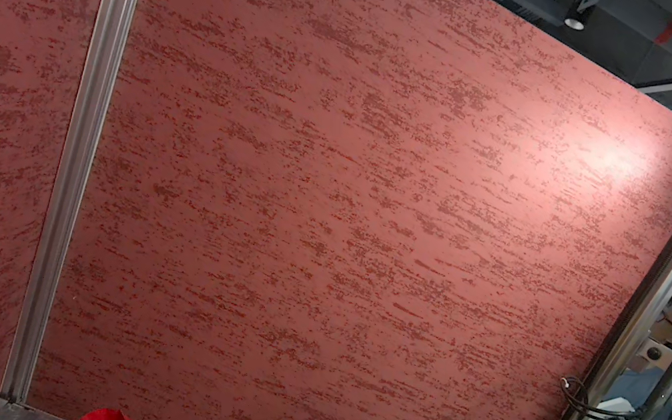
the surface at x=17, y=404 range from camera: 799 millimetres.
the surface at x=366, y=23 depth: 756 millimetres.
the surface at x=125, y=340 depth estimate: 847 millimetres.
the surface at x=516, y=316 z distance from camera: 831 millimetres.
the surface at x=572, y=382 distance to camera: 850 millimetres.
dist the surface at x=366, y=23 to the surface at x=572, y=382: 740 millimetres.
